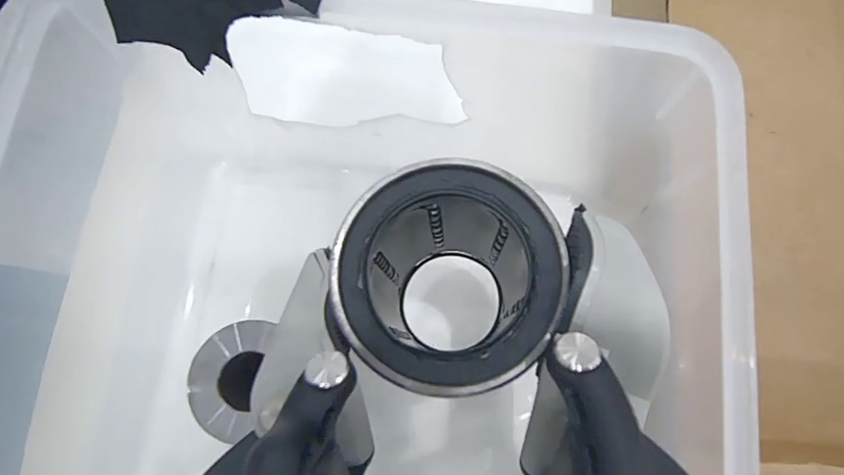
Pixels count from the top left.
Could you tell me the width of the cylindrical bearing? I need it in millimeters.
51 mm.
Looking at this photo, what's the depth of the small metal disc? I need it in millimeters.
146 mm.
